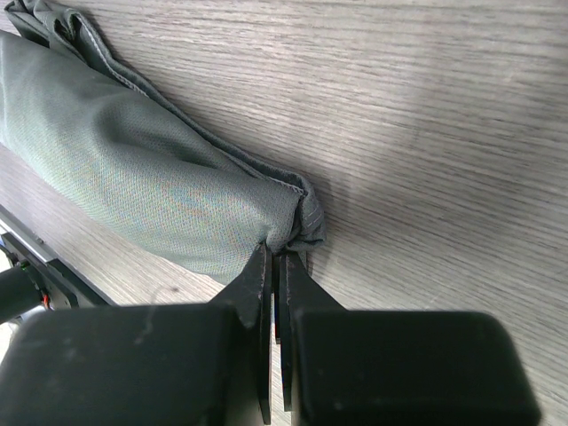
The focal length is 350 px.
the surface at (72,119) z distance from camera: 160 millimetres
the surface at (107,27) distance to camera: 186 millimetres
closest to lens, the surface at (486,85) or the surface at (111,185): the surface at (486,85)
deeper of the surface at (51,23) and the surface at (234,290): the surface at (51,23)
camera-to-surface at (133,30) distance: 175 millimetres
the surface at (486,85)–the surface at (133,30) distance: 165 millimetres
